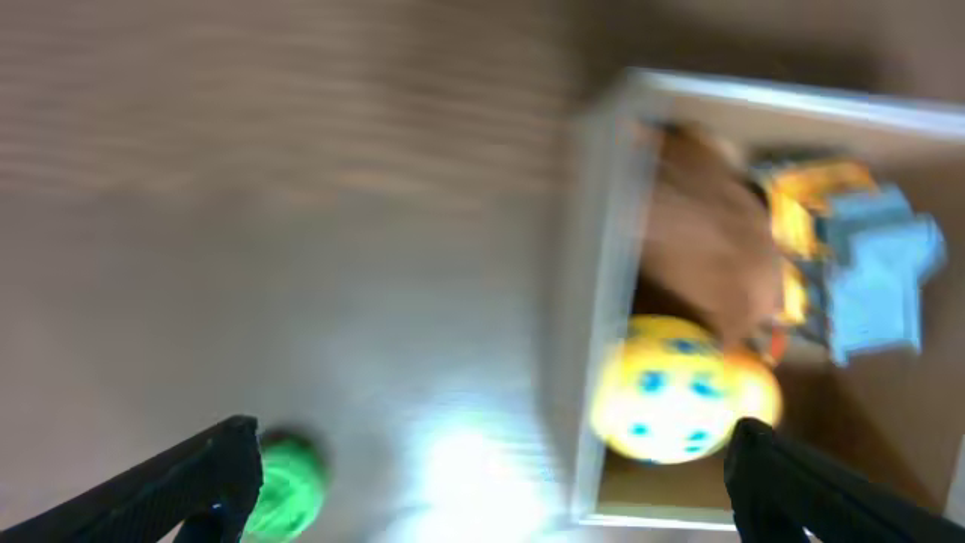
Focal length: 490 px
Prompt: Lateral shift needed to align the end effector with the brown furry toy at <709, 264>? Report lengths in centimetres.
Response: I'd say 10 cm to the right.

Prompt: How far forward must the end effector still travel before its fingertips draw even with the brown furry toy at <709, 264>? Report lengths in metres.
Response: The brown furry toy at <709, 264> is 0.13 m ahead.

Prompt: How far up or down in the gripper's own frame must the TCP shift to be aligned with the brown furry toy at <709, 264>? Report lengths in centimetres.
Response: The gripper's vertical error to the brown furry toy at <709, 264>, expressed in its own frame, is 2 cm down.

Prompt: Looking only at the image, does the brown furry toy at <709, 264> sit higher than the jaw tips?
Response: Yes.

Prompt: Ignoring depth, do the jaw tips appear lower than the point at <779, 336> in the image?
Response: Yes.

